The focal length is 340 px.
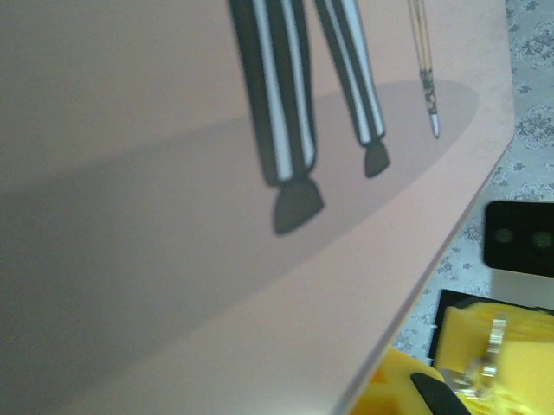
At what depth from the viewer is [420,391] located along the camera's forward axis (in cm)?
5.7

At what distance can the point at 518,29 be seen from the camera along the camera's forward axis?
48.0cm

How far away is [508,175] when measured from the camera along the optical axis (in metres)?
0.513

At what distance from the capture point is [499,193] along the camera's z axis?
0.523 m

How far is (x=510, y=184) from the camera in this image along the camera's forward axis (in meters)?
0.513

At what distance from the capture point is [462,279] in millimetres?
563

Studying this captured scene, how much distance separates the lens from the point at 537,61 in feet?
1.564
